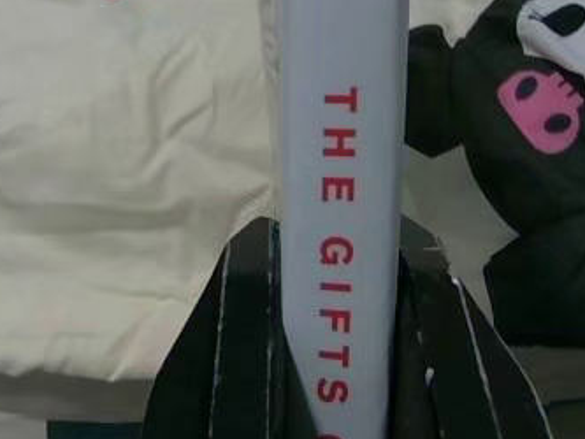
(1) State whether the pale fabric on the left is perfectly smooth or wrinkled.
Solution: The pale fabric is wrinkled.
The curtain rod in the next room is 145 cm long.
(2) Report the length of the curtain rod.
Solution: The curtain rod is 145 cm long.
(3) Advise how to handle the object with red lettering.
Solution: Grip it firmly by both flat sides.
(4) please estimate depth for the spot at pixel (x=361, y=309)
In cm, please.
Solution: 7.4 cm
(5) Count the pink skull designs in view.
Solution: There is one pink skull design.
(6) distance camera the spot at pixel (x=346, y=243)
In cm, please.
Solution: 7.3 cm
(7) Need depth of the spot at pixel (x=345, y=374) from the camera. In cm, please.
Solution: 7.6 cm
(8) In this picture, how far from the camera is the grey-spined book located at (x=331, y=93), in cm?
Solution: 7.0 cm
